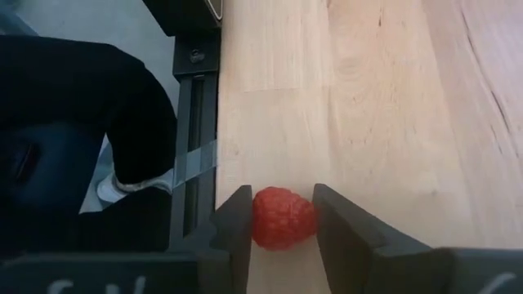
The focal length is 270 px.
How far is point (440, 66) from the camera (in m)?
0.112
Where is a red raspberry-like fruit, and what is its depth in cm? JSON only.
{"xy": [284, 218], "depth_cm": 8.9}
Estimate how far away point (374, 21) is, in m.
0.121
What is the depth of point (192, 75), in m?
0.122
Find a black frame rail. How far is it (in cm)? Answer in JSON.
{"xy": [189, 122], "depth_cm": 11.6}
